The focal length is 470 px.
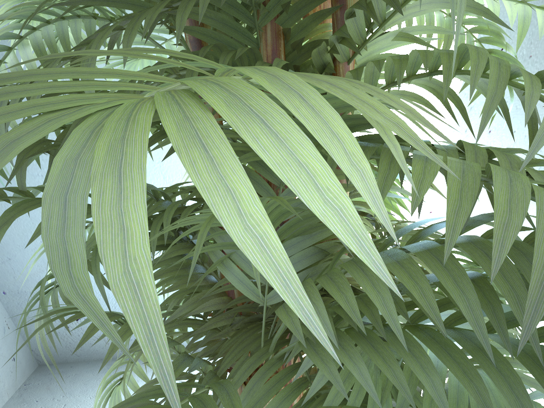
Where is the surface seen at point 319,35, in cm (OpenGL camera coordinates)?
(6, 20, -57)

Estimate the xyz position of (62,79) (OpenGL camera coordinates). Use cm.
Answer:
(-62, 37, -139)

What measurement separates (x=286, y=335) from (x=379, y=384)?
0.14m

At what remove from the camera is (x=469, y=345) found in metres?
0.29

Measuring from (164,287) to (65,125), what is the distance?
0.28 m

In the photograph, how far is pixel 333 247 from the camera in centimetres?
44

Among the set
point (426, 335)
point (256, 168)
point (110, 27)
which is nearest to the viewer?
point (426, 335)

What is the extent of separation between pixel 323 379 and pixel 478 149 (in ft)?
0.70

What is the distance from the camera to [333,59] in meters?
0.49

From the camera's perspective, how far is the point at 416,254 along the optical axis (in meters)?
0.29

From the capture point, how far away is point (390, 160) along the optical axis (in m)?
0.30

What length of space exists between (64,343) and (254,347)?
2144 mm

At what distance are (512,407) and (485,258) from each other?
85mm

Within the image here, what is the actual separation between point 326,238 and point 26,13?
43cm

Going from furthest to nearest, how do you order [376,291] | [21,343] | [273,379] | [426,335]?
[21,343], [273,379], [426,335], [376,291]

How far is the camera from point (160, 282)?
0.59m

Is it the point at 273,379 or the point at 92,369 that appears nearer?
the point at 273,379

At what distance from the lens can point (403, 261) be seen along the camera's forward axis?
0.96ft

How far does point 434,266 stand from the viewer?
0.28m

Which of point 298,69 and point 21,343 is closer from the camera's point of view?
point 298,69

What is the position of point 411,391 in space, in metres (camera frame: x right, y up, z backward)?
(0.11, -0.15, -0.37)

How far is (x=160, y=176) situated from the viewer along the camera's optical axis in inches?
65.9

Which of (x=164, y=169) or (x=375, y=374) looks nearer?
(x=375, y=374)
